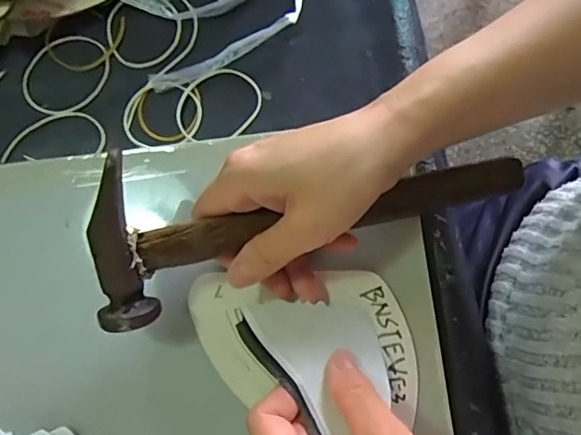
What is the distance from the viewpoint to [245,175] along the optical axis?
0.245 m

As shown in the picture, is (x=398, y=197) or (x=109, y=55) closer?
(x=398, y=197)

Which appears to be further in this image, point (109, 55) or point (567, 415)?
point (109, 55)

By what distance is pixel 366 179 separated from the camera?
9.17 inches

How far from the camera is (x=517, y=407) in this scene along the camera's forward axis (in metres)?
0.319

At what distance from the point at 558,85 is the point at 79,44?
311 mm

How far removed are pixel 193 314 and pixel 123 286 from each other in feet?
0.166

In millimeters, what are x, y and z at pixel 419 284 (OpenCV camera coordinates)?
(76, 40, 290)

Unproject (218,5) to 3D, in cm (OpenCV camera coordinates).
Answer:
(-5.0, -14.7, 35.0)

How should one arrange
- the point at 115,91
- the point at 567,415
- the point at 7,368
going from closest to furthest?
the point at 567,415, the point at 7,368, the point at 115,91

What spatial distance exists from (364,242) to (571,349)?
0.128m

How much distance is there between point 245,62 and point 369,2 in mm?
97

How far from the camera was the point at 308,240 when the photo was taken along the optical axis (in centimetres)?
24.1

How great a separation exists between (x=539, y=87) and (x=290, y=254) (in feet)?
0.527

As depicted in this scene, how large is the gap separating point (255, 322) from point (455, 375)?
0.123 m

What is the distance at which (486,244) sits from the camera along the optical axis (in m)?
0.403

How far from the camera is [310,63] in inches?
13.49

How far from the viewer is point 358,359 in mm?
273

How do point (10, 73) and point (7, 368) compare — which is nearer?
point (7, 368)

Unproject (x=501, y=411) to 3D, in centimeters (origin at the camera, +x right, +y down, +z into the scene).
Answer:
(14.9, 13.7, 34.0)

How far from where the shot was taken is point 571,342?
0.263m

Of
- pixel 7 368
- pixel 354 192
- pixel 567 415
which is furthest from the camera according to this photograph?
pixel 7 368

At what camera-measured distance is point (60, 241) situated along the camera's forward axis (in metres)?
0.317
